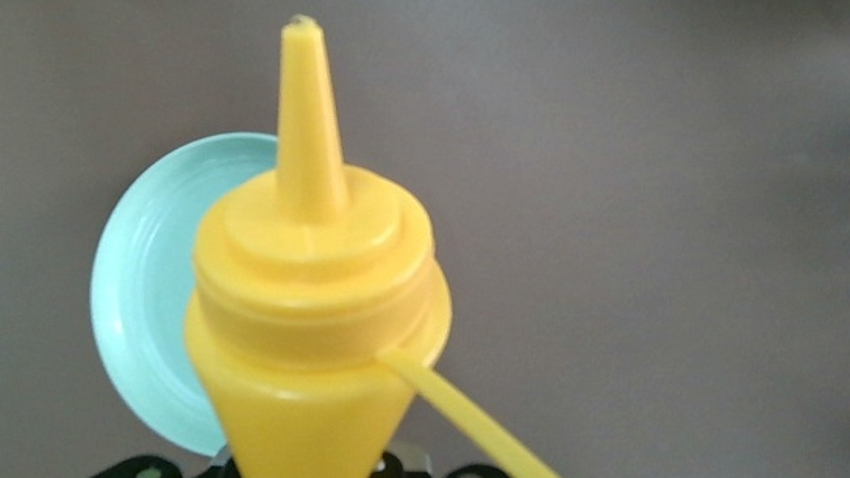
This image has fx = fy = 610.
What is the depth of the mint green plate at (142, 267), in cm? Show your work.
Actual size ~ 17.8 cm
Edge pixels: (146, 423), (197, 141)
Size in pixels = sqrt((197 - 146)**2 + (423 - 141)**2) = 287 px
Depth = focal length * actual size / size in pixels = 610 * 17.8 / 287 = 37.8 cm
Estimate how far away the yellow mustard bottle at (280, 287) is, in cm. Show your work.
Actual size ~ 3.9 cm
Edge pixels: (194, 251), (438, 355)
Size in pixels = sqrt((438 - 194)**2 + (355 - 251)**2) = 265 px
Depth = focal length * actual size / size in pixels = 610 * 3.9 / 265 = 9.0 cm
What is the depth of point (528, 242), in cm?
36.4
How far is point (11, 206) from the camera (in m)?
0.438
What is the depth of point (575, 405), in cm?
35.0
